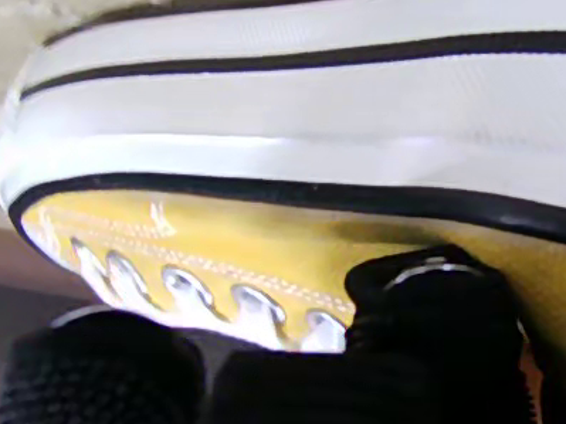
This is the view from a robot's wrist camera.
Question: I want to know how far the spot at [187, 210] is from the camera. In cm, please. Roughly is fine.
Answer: 13

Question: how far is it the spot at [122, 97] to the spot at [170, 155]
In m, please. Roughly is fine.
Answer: 0.02

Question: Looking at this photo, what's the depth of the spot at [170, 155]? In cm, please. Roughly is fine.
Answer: 13

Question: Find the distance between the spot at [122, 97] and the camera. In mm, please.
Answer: 141

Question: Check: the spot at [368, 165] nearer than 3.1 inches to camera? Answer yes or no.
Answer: no

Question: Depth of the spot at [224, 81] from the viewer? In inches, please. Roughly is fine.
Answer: 5

